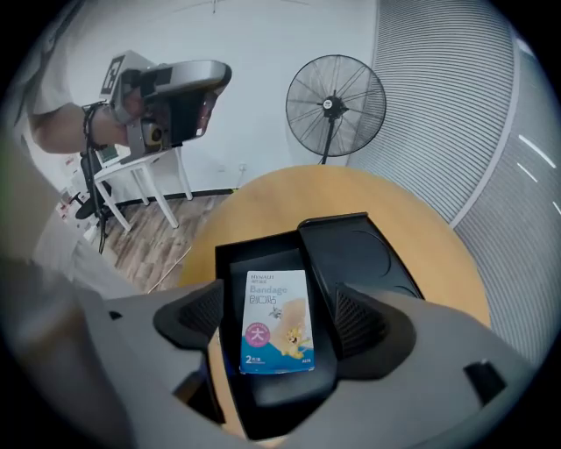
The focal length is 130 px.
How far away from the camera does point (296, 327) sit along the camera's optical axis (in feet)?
0.457

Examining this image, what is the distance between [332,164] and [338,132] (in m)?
0.450

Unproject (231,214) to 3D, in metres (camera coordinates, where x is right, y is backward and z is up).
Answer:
(-0.121, -0.321, 0.016)

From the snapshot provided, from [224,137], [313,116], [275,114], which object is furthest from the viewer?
[224,137]

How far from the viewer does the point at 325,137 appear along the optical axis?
38.26 inches

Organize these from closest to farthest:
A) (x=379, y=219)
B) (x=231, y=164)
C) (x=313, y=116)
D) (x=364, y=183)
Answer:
(x=379, y=219) < (x=364, y=183) < (x=313, y=116) < (x=231, y=164)

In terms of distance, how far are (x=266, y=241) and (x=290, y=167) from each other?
1.455 ft

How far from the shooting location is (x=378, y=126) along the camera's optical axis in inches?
25.80

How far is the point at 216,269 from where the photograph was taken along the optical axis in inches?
6.52

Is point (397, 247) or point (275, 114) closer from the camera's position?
point (397, 247)

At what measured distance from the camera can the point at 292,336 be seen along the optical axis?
13.1 centimetres

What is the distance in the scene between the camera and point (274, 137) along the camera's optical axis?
127.5 cm

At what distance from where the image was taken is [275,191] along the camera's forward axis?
16.06 inches

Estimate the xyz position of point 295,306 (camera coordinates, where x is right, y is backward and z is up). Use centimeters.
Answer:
(2.1, -15.9, -11.5)

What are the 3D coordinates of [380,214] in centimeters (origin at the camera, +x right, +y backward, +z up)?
(31.4, -35.4, 2.0)

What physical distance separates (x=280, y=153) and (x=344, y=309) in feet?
5.162

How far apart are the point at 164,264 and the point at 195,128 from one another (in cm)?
122.9

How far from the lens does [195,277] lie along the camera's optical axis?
0.651ft

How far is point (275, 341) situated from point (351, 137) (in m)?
1.191

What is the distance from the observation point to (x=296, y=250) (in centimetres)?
23.7

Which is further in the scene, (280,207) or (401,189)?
(401,189)

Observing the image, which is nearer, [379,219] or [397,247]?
[397,247]

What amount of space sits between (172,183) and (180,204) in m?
0.315
